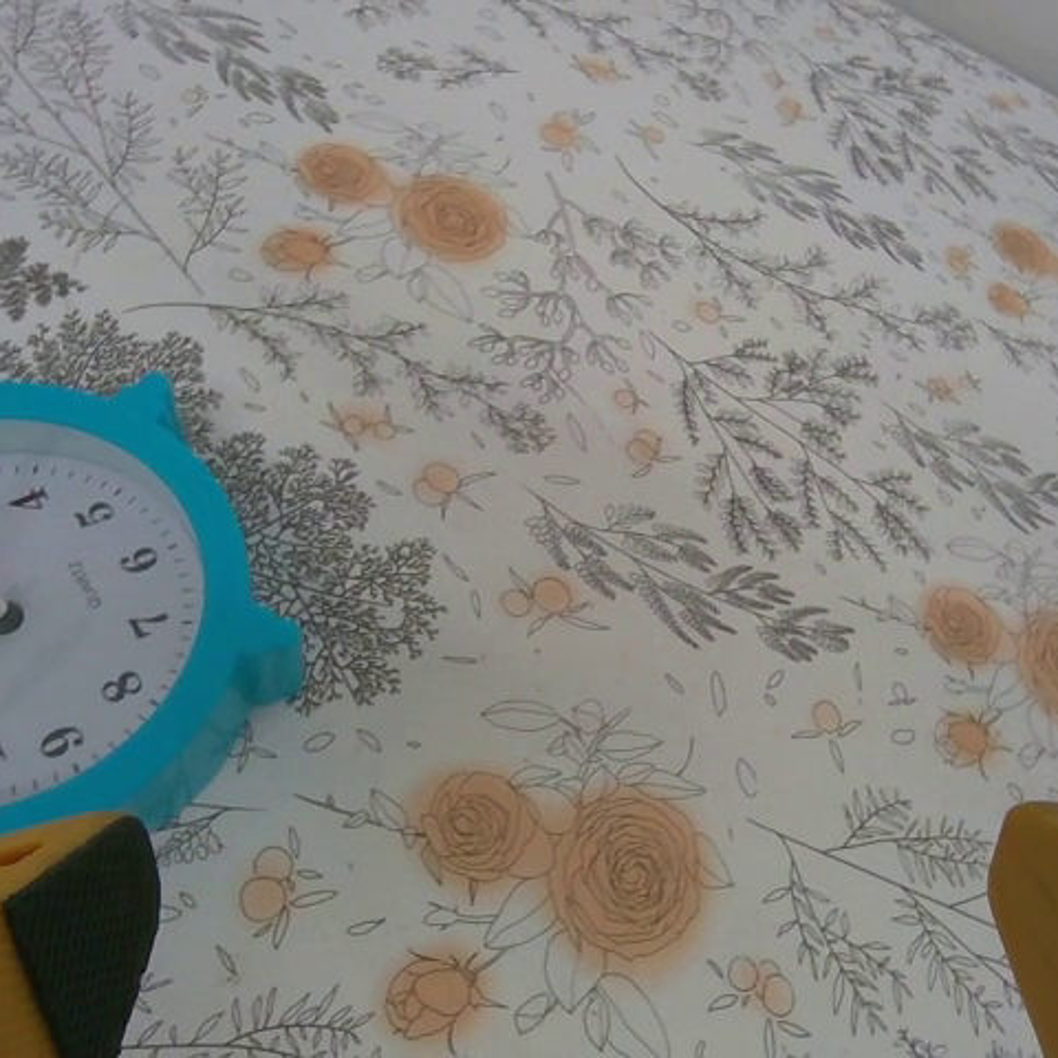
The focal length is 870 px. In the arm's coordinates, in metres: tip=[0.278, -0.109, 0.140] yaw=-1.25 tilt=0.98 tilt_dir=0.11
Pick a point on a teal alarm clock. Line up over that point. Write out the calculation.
Teal alarm clock: pixel (69, 649)
Spot straight below the gripper: (406, 937)
Offset right in the picture ≈ -0.081 m
Offset up in the picture ≈ 0.054 m
Picture right, in the arm's axes = (cos(yaw), sin(yaw)) = (cos(-1.25), sin(-1.25)) = (0.315, -0.949)
Picture up, in the arm's axes = (-sin(yaw), cos(yaw)) = (0.949, 0.315)
Move = offset right × picture right + offset up × picture up = -0.081 × (0.315, -0.949) + 0.054 × (0.949, 0.315) = (0.026, 0.094) m
Target = tip + move = (0.278, -0.109) + (0.026, 0.094) = (0.304, -0.015) m
Length of the move = √(0.026² + 0.094²) = 0.098 m
Lined up before the move (within 0.02 m)? 0.098 ≥ 0.02, so no
